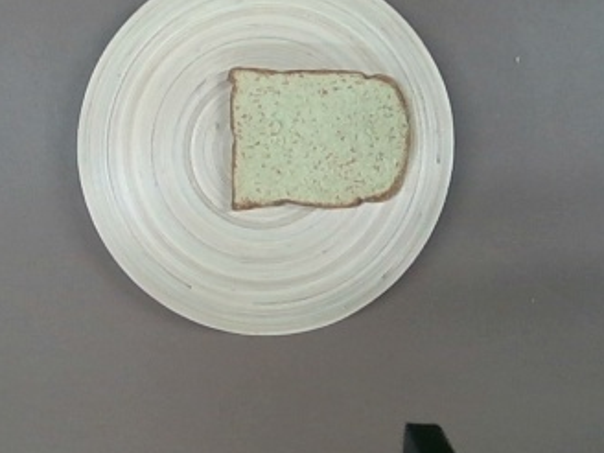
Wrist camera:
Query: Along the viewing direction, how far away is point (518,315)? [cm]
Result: 63.9 cm
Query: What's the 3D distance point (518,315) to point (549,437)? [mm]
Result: 112 mm
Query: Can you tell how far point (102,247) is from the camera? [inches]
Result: 24.2 in
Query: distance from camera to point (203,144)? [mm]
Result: 600 mm
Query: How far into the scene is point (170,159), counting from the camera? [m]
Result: 0.596 m
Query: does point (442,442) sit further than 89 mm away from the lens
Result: yes
